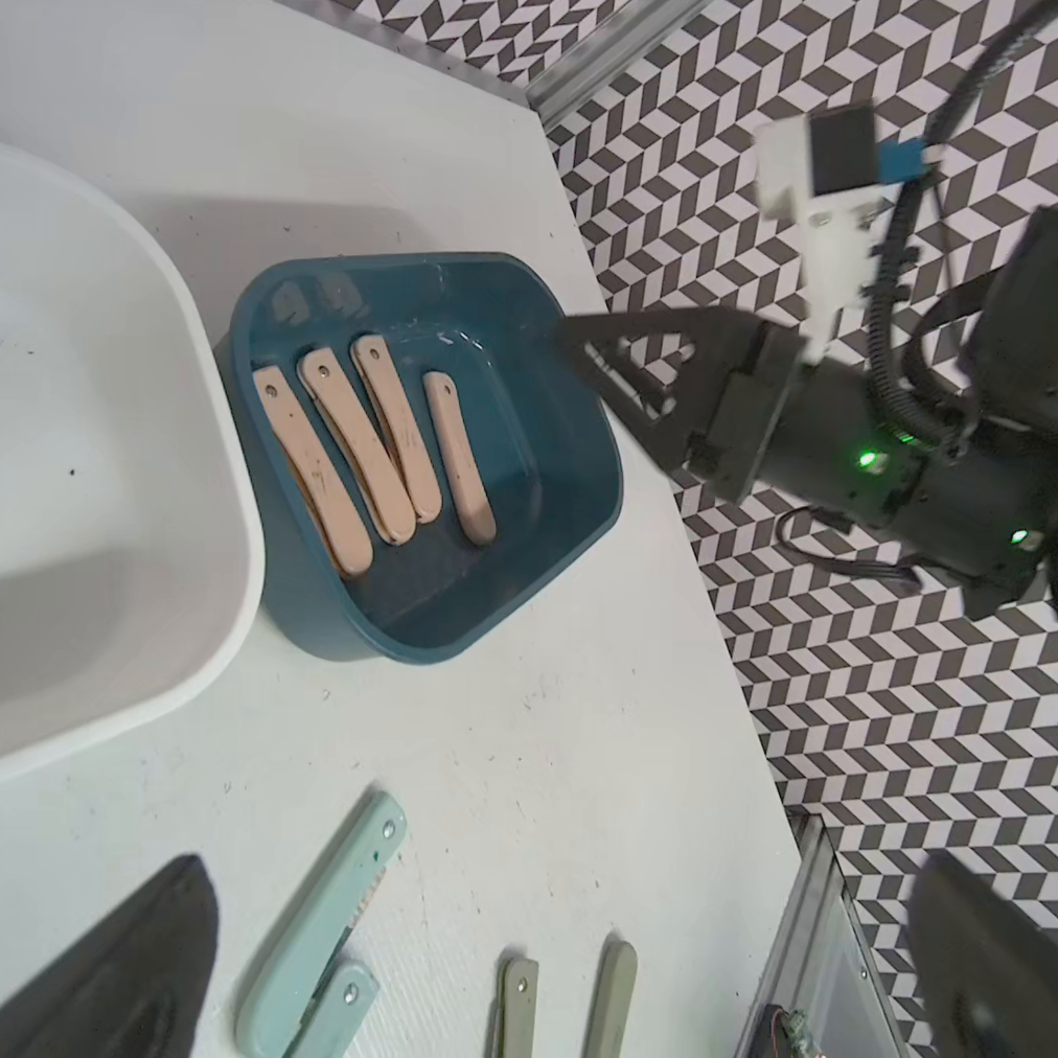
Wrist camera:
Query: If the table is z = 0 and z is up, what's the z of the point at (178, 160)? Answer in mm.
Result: Roughly 0 mm.
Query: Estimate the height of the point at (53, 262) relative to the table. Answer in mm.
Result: Roughly 44 mm.
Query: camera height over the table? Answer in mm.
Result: Roughly 281 mm.
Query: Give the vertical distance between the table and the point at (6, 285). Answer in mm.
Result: Roughly 26 mm.
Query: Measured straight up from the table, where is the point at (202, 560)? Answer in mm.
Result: Roughly 43 mm.
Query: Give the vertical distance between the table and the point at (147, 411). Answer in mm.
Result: Roughly 37 mm.
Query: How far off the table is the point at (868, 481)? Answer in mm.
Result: Roughly 227 mm.
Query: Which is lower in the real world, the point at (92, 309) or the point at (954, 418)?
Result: The point at (92, 309).
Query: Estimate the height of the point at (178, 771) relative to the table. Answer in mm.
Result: Roughly 0 mm.
